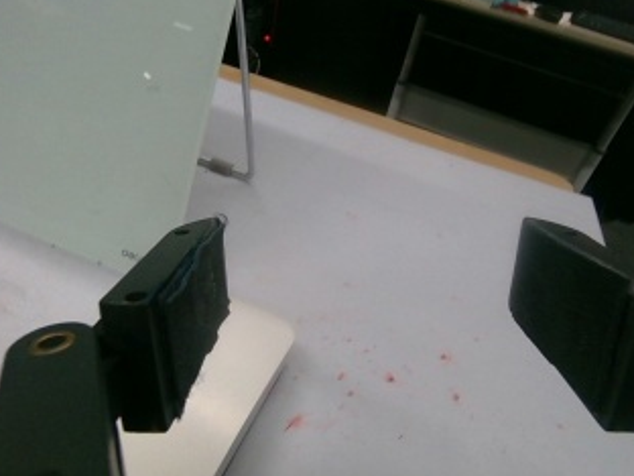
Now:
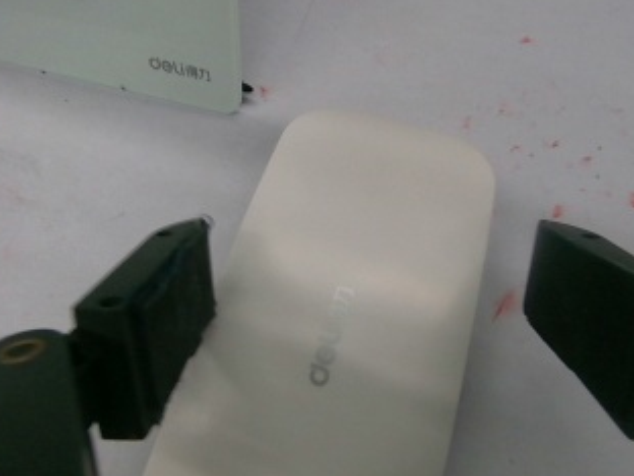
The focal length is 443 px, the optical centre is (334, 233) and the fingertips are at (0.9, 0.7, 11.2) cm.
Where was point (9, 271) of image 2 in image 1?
out of view
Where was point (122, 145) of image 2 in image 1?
[85, 293]
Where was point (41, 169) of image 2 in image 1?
[27, 296]
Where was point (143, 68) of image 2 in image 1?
[117, 254]
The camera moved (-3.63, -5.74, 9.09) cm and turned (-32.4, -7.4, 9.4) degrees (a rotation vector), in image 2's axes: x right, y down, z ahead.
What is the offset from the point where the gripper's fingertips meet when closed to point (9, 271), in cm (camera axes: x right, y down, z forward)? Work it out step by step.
In image 1: out of view, so can't triangulate
Estimated depth: about 13.5 cm
Right of the camera = (x - centre x) * depth / focal length = (9 - 334) * 13.5 / 443 = -9.9 cm
Down from the camera = (y - centre y) * depth / focal length = (271 - 233) * 13.5 / 443 = 1.2 cm
Offset = (right, down, depth) - fingertips = (-9.9, 1.2, 13.5) - (0.9, 0.7, 11.2) = (-10.8, 0.5, 2.3) cm
Between the fingers? no
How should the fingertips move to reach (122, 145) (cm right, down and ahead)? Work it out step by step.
In image 1: (85, 293)
Lens distortion: small
With the camera's turn undone = (85, 293) rotated by (32.4, 7.4, -9.4) degrees = (136, 73)
Parallax in y = 73 - 145 = -72 px
Pixels from centre = 73 - 233 = -160 px
Depth = (focal length * move down - pixels from centre * move ahead) / parallax = (443 * (-5.74) - (-160) * 9.09) / (-72) = (-2542.82 - (-1454.4)) / (-72) = -1088.42 / (-72) = 15.1 cm
Right of the camera = (x - centre x) * depth / focal length = (122 - 334) * 15.1 / 443 = -7.2 cm
Down from the camera = (y - centre y) * depth / focal length = (145 - 233) * 15.1 / 443 = -3.0 cm
Offset = (right, down, depth) - fingertips = (-7.2, -3.0, 15.1) - (0.9, 0.7, 11.2) = (-8.1, -3.7, 3.9) cm
Between the fingers? no
